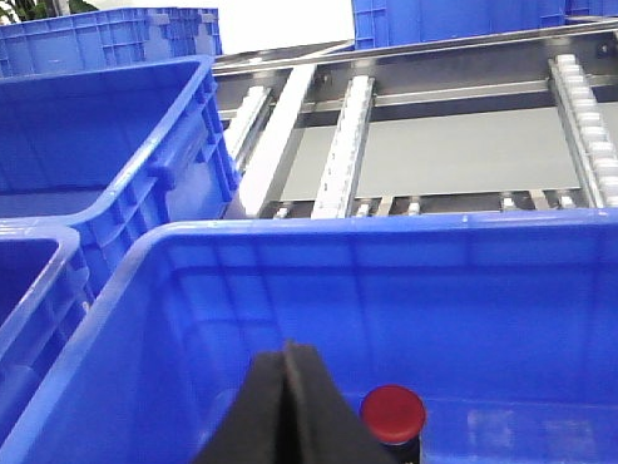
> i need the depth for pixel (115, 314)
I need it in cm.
The camera is 35.1 cm from pixel (115, 314).
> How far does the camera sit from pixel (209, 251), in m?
Roughly 0.400 m from the viewpoint.
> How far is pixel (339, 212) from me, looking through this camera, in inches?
Close to 26.0 in.
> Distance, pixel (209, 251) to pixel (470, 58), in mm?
Estimated: 648 mm.
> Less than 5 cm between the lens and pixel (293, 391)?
Nope.
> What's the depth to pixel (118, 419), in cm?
Approximately 34.9 cm.
